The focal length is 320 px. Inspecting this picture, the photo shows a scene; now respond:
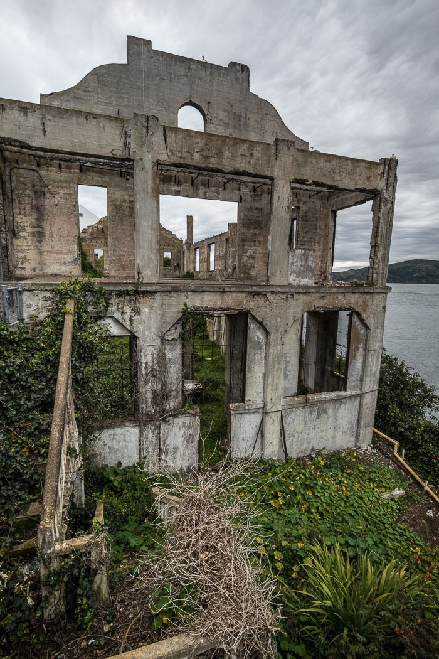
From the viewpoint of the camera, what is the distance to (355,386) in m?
10.5

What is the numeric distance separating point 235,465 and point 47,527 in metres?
6.28

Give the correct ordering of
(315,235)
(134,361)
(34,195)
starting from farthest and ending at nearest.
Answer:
(315,235) > (34,195) > (134,361)

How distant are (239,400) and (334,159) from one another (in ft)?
28.3

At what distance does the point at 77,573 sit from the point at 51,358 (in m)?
3.62

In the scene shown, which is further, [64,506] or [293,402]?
[293,402]

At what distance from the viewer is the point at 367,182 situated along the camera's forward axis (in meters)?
9.52

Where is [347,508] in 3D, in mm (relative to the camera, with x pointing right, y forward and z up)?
(3012, 7480, -4205)

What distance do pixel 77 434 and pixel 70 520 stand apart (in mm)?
1693

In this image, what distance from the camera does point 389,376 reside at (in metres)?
12.9

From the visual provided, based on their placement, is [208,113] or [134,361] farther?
[208,113]

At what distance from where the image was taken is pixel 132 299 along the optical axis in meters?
7.37

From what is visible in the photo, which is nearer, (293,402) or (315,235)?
(293,402)

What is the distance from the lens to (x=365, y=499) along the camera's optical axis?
7.95m

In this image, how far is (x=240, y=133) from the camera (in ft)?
36.4

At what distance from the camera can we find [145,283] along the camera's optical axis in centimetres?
737

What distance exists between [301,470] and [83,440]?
226 inches

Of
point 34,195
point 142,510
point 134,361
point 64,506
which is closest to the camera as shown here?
point 64,506

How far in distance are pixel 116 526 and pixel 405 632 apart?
471 centimetres

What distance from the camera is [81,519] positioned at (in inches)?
208

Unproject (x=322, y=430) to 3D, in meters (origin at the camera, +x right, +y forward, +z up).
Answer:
(3.28, 10.12, -3.22)

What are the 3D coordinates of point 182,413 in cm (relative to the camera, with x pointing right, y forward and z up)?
(-94, 818, -217)

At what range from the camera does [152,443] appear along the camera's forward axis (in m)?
8.01
